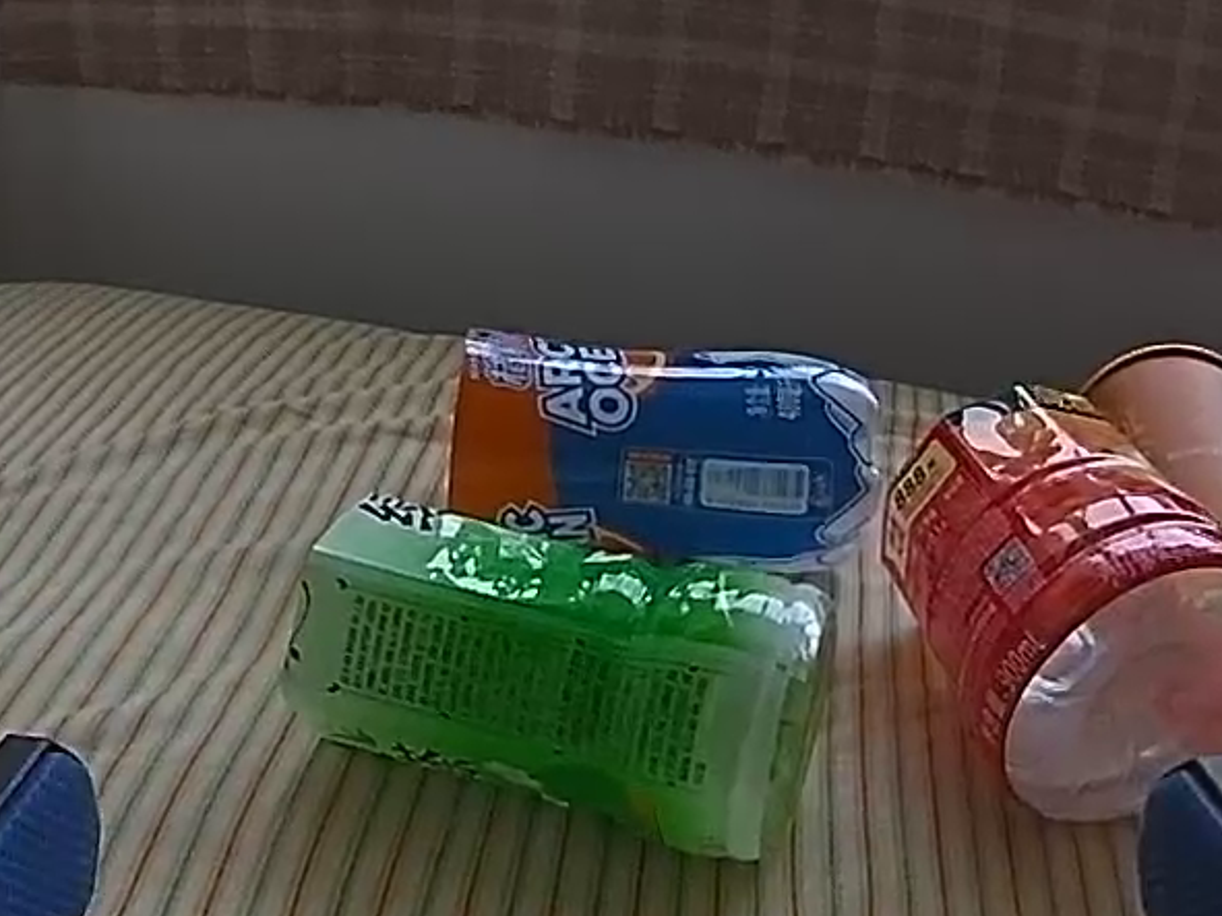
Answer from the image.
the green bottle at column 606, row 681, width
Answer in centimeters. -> 5.6 cm
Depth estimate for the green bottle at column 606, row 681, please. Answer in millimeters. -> 264 mm
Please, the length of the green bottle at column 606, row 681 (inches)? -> 4.6 in
